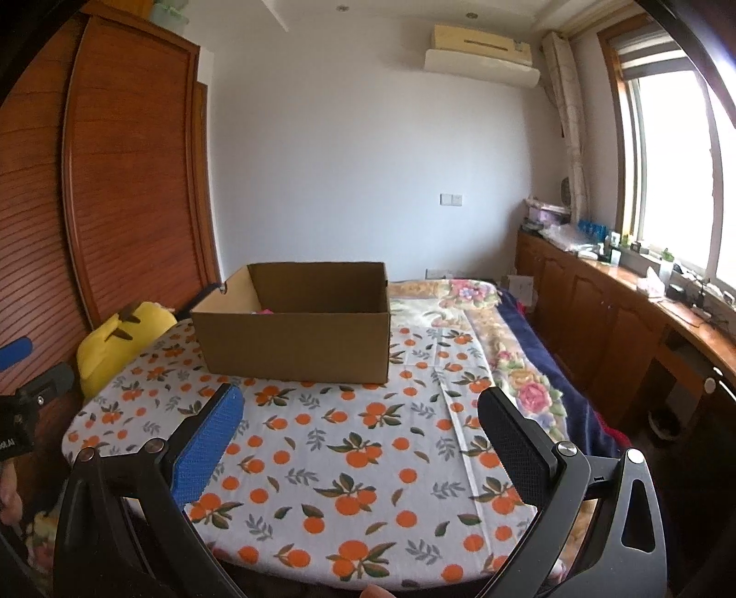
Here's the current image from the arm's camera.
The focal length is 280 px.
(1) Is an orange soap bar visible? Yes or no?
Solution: No
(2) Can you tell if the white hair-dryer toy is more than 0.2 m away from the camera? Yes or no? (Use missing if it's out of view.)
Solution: missing
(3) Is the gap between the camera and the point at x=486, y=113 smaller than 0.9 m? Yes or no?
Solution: No
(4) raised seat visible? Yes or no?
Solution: No
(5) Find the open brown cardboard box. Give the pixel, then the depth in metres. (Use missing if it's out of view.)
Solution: x=299, y=340, 0.4 m
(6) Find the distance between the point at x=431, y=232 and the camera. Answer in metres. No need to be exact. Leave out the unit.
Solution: 2.1
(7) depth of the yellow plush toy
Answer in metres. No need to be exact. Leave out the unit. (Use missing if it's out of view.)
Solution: 0.6
